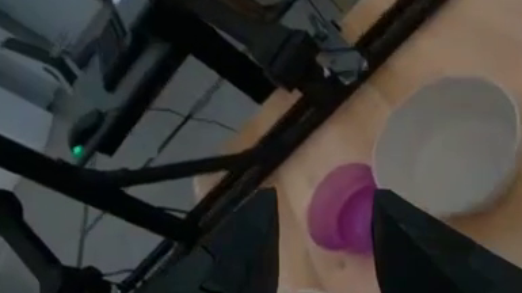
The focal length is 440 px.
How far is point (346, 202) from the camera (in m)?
0.617
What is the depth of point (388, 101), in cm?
66.9
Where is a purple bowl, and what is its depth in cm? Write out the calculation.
Location: (340, 204)
Edge pixels: (339, 250), (343, 165)
Size in the image = √((343 - 339)² + (250 - 165)²) = 85 px
Real size ≈ 11.9 cm
Distance from the camera = focal length · real size / size in the image = 440 · 11.9 / 85 = 61.6 cm
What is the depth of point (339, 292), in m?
0.551
